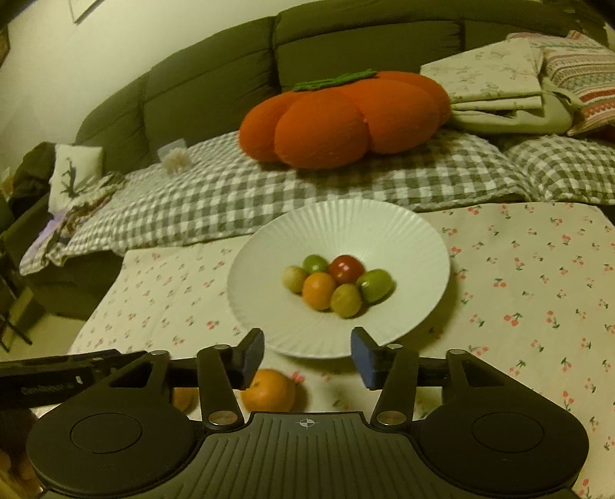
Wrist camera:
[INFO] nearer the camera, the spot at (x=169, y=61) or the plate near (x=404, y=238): The plate near (x=404, y=238).
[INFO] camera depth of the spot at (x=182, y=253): 42.6 cm.
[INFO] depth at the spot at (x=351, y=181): 37.1 cm.
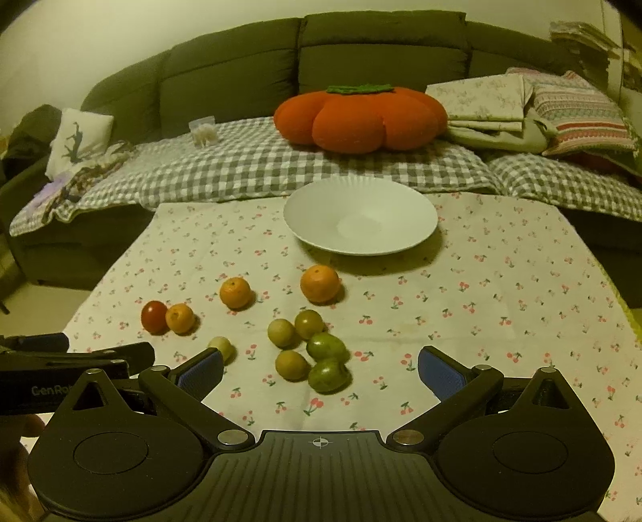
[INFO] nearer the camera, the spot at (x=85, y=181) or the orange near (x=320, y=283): The orange near (x=320, y=283).
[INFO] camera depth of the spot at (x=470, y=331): 26.9 cm.
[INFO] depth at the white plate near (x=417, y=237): 35.0 cm.
